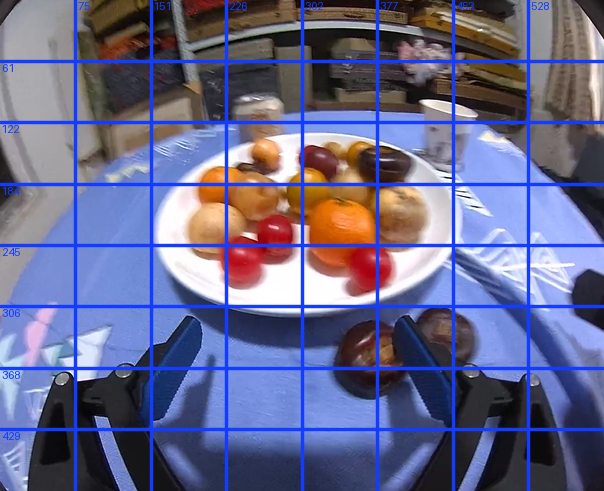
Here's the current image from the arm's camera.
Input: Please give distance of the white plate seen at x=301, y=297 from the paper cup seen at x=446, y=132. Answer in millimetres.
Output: 261 mm
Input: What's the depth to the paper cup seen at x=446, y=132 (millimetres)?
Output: 244 mm
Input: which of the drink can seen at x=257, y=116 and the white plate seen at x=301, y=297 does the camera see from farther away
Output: the drink can
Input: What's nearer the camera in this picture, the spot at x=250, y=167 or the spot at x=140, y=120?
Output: the spot at x=250, y=167
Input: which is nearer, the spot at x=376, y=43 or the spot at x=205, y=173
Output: the spot at x=205, y=173
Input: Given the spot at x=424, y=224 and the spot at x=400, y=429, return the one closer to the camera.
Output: the spot at x=400, y=429
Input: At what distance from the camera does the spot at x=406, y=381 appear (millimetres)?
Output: 116 mm
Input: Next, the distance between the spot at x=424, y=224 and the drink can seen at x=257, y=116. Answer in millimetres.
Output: 233 mm
